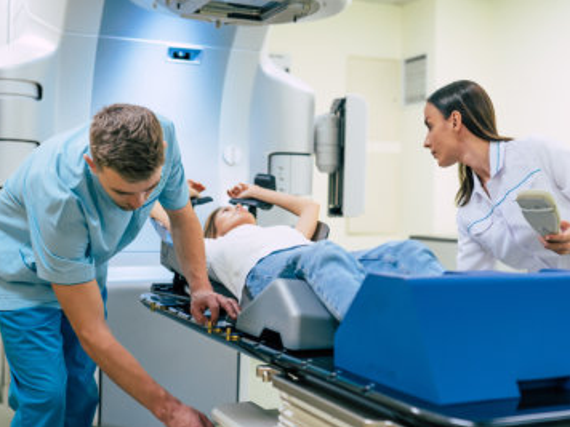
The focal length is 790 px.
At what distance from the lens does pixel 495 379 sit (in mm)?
912

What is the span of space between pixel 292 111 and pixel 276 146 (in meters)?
0.13

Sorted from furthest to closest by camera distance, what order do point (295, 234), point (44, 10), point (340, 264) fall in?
point (44, 10) > point (295, 234) > point (340, 264)

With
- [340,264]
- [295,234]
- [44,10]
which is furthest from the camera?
[44,10]

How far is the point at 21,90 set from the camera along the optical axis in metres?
2.24

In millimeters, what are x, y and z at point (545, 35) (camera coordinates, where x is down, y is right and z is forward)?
(-1063, 1554, 4626)

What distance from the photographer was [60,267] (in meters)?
1.47

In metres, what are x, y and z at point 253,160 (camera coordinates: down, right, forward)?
(-0.17, -0.10, 2.54)

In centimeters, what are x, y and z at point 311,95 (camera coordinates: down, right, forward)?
(-39, 9, 261)

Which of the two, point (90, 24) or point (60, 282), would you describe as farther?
point (90, 24)

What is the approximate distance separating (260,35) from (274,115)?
0.26m

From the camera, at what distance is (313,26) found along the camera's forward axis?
5.16 meters

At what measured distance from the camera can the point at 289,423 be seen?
1174mm

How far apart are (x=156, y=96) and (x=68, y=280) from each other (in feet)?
3.43

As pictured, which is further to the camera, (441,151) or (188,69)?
(188,69)

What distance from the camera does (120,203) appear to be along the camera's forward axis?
1493mm

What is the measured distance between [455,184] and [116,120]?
12.7ft

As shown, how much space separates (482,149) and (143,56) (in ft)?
3.87

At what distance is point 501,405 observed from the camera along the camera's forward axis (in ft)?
2.92

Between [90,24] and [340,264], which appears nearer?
[340,264]

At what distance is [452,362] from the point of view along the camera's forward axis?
0.89 meters

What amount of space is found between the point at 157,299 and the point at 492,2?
13.2 ft

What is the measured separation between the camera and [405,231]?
5368mm
